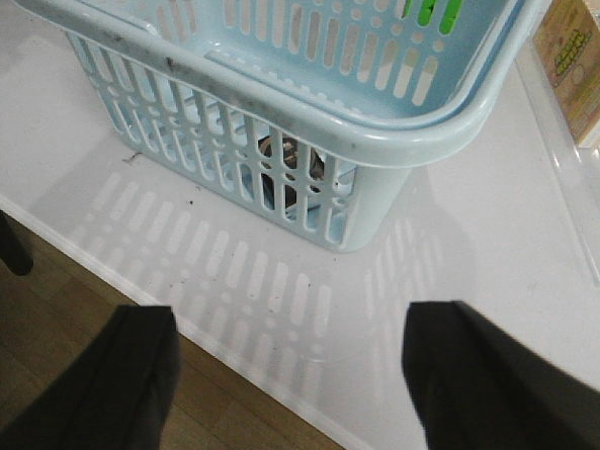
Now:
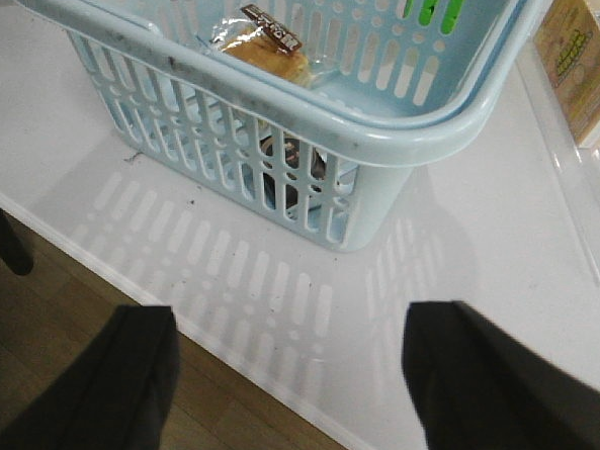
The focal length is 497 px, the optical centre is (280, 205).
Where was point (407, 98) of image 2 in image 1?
[406, 98]
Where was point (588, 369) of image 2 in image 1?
[587, 370]
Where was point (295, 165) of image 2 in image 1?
[294, 165]
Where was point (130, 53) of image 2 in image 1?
[128, 54]
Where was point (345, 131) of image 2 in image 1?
[343, 132]
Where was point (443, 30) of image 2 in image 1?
[442, 30]
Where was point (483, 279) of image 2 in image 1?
[482, 279]
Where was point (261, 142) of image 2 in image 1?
[259, 142]
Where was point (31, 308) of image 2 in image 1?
[31, 309]
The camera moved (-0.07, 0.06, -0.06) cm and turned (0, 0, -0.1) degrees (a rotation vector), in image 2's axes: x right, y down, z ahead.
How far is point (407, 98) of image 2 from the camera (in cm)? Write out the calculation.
Same point in image 1: (406, 98)
Lens distortion: small
Without the rotation = (406, 98) rotated by (0, 0, 0.1) degrees = (406, 98)
Shift in x = 406 − 407 = -1 px, too small to triangulate
Depth by eye ≈ 46.6 cm
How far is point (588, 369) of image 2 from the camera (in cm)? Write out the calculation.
Same point in image 1: (587, 370)
Lens distortion: small
Without the rotation = (587, 370) rotated by (0, 0, 0.1) degrees = (587, 371)
Shift in y = 371 − 369 = 2 px, too small to triangulate
Depth by eye ≈ 36.5 cm
